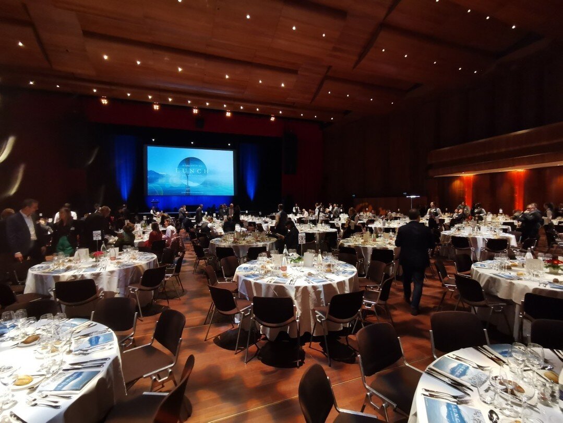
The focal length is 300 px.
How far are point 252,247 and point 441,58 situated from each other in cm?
997

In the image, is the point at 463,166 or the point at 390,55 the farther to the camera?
the point at 463,166

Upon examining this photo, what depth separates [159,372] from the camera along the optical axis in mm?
2543

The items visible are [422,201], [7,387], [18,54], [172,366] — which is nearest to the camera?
[7,387]

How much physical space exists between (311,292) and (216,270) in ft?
14.7

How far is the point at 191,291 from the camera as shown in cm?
645

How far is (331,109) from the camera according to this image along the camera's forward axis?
1777 cm

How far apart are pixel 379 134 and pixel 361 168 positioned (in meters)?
2.35

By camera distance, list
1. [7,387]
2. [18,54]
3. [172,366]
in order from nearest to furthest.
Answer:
[7,387] < [172,366] < [18,54]

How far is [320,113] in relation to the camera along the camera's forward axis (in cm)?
1791

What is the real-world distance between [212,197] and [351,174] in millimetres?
9184

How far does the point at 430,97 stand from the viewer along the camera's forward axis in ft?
49.3

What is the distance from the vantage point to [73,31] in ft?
28.1

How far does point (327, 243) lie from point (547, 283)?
4700 mm

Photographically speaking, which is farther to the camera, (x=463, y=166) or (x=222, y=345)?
(x=463, y=166)

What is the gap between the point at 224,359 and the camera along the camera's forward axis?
371 cm

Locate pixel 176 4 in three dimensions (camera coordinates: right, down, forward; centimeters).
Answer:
(-262, -518, 752)

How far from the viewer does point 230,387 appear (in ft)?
10.3

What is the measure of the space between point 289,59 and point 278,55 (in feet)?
1.61

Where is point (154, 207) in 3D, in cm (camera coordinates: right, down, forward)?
(-673, -21, 1589)

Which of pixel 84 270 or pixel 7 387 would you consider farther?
pixel 84 270

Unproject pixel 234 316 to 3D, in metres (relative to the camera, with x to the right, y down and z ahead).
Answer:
(-0.75, 1.66, 4.76)

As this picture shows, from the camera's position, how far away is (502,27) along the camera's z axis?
31.8 feet
